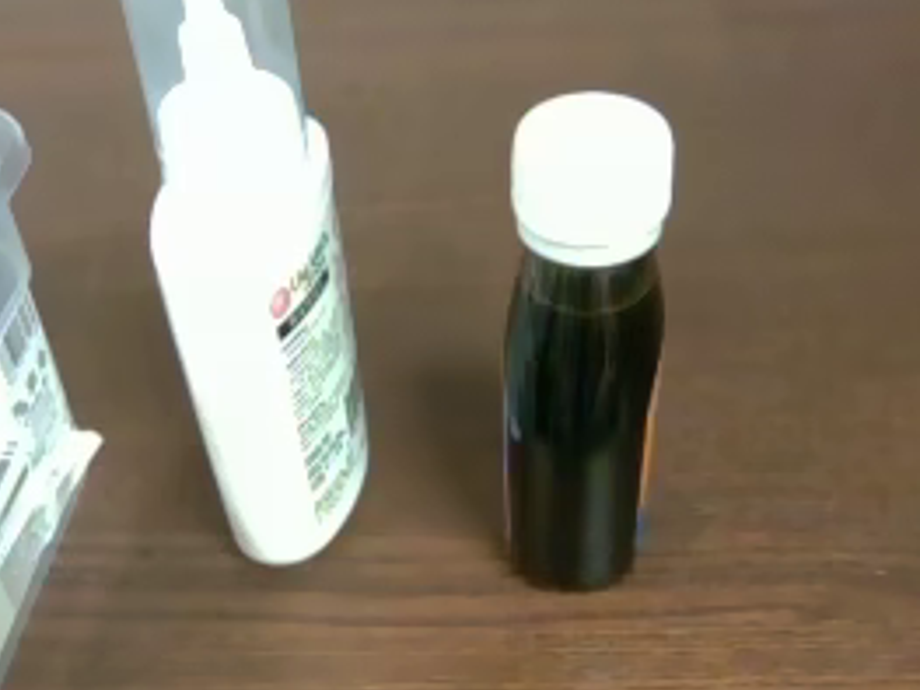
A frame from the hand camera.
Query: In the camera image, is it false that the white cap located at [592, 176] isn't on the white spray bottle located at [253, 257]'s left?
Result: no
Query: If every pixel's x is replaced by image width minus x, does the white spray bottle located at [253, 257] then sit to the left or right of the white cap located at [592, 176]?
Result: right
